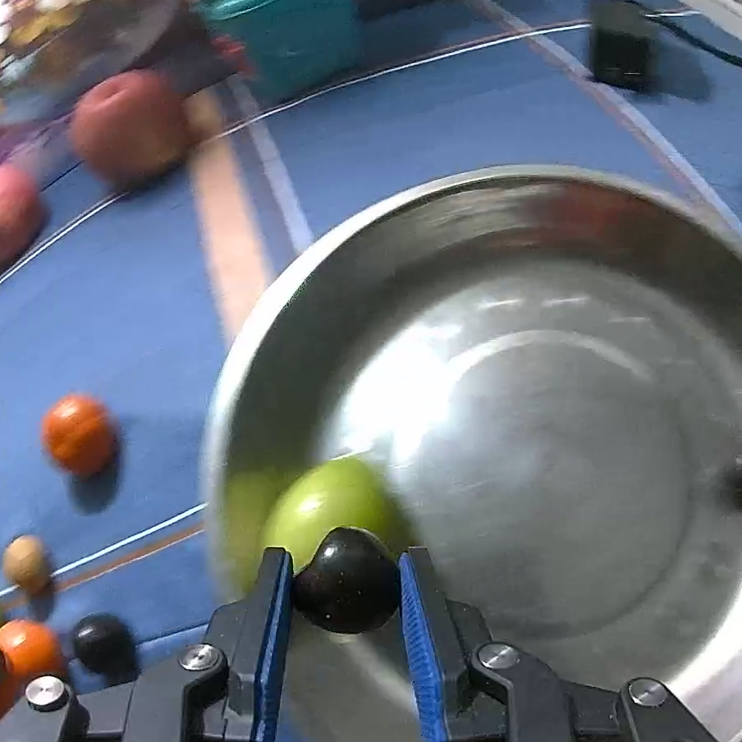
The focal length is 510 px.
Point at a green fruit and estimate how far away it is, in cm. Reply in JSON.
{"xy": [333, 506], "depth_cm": 15.3}
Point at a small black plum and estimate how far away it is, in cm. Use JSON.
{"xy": [346, 590], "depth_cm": 11.2}
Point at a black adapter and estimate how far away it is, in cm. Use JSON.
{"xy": [622, 43], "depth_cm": 18.4}
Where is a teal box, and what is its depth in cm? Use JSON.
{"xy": [293, 30], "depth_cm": 22.9}
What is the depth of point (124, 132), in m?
0.239
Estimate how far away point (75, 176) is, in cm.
32.0
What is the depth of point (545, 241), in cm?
18.5
